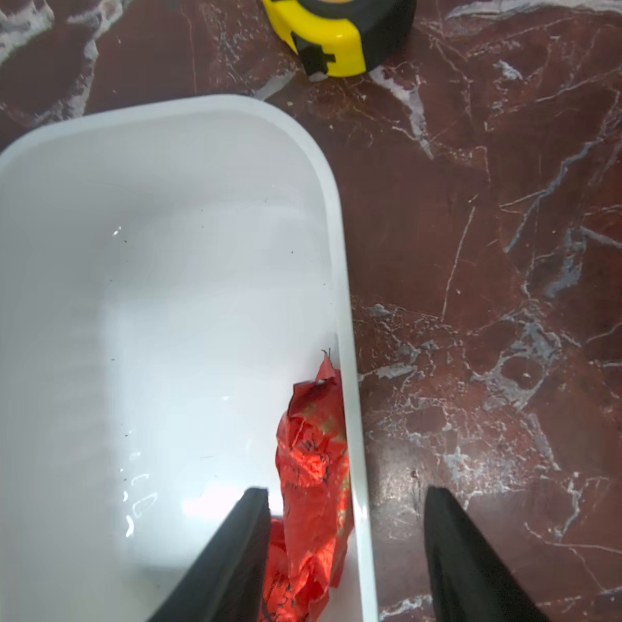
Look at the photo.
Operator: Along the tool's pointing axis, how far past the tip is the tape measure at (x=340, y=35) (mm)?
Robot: Looks like 140 millimetres.
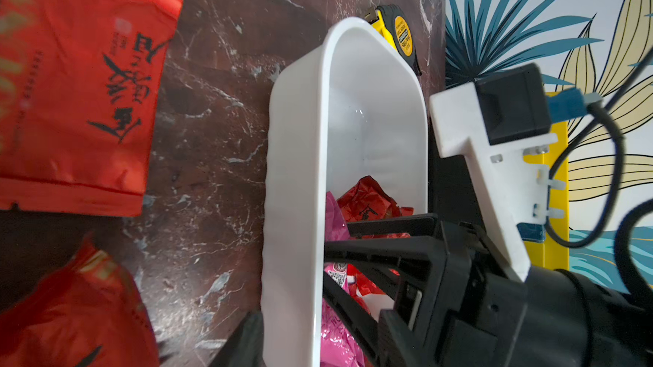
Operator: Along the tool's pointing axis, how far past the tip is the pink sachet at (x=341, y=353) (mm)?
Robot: Looks like 38 millimetres.
